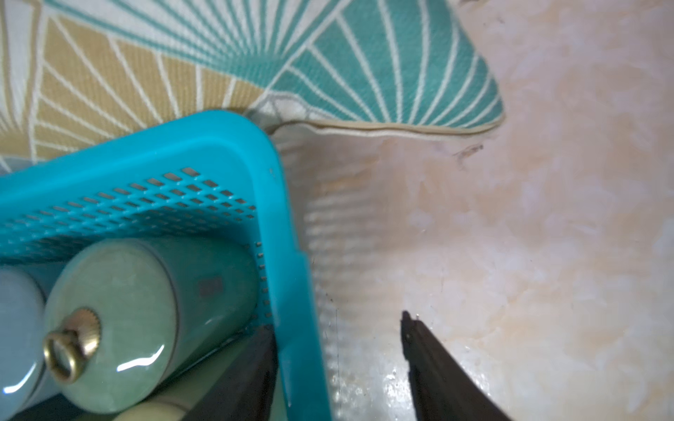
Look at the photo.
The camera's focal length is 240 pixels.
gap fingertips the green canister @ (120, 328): 106 millimetres.
